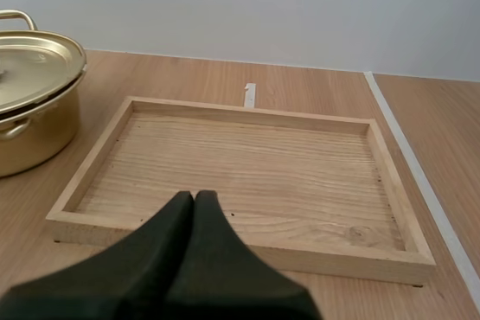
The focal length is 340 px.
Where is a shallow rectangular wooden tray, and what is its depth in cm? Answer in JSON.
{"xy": [240, 164], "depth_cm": 30.1}
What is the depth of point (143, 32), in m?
0.470
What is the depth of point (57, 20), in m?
0.471
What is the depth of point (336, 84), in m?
0.444
